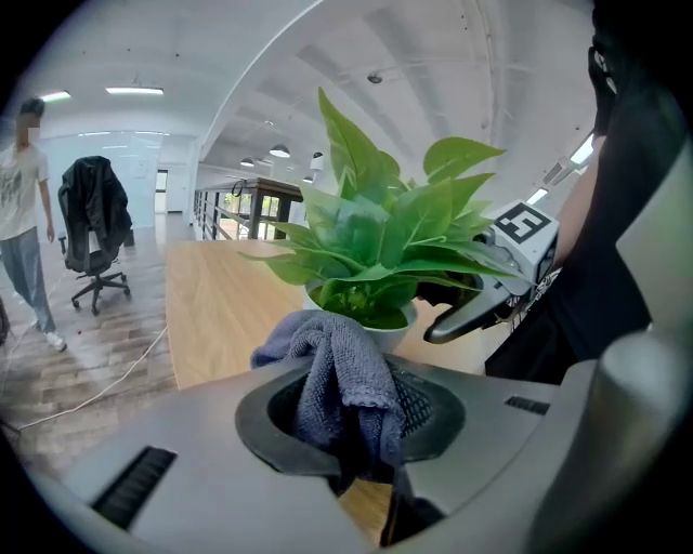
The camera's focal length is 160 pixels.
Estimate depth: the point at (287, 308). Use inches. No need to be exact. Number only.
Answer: 11
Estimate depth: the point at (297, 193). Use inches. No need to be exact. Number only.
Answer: 33
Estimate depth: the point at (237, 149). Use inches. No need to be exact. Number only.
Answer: 179
